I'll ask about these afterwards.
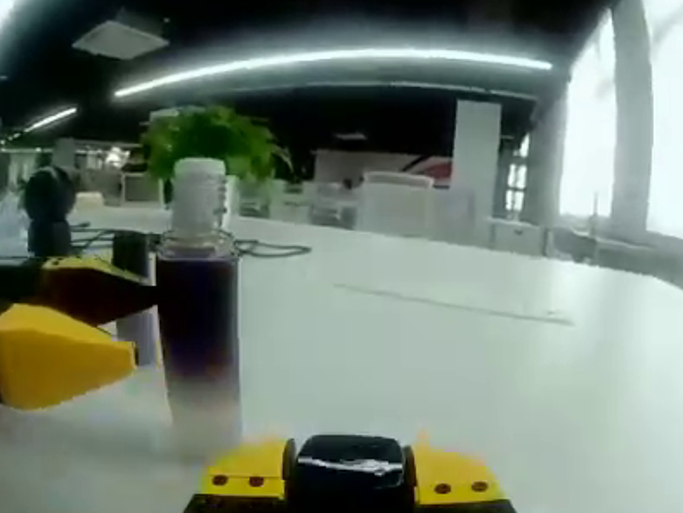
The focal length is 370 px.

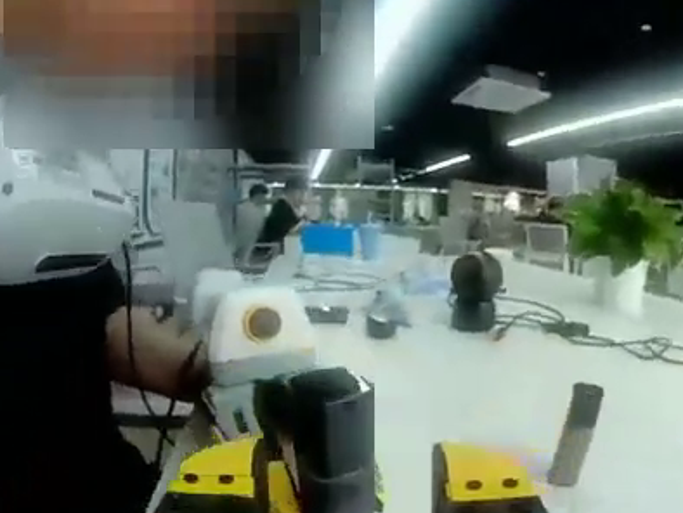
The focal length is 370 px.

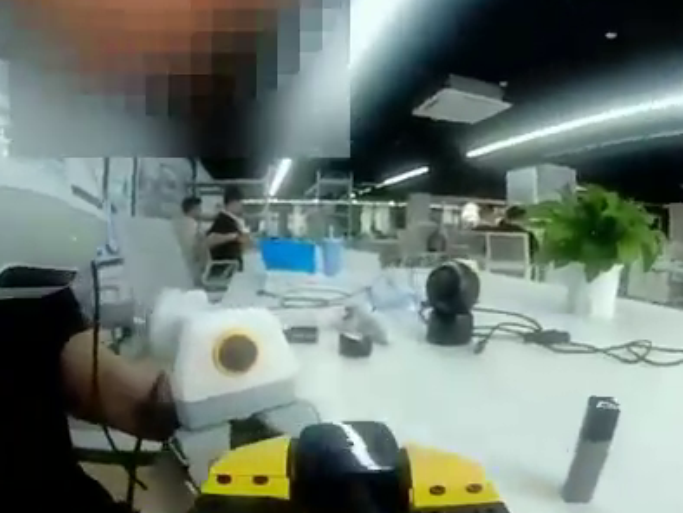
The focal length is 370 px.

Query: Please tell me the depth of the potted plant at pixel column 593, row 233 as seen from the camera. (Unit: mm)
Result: 666
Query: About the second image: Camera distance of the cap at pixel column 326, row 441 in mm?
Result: 122
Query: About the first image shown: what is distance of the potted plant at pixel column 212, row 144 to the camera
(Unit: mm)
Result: 754
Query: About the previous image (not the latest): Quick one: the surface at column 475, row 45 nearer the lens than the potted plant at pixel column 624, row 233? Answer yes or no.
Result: no
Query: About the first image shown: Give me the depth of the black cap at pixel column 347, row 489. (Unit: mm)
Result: 75
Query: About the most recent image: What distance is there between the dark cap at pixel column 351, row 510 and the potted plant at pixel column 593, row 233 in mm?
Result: 809
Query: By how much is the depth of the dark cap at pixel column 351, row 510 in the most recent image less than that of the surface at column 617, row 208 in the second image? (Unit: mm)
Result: 554
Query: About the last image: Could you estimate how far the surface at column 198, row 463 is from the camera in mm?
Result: 161
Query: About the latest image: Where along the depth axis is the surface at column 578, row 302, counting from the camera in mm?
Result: 739
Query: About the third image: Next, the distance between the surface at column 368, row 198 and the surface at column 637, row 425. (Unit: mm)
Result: 5454
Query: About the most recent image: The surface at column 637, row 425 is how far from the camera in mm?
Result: 255
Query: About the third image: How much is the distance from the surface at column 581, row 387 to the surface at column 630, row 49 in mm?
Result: 3292
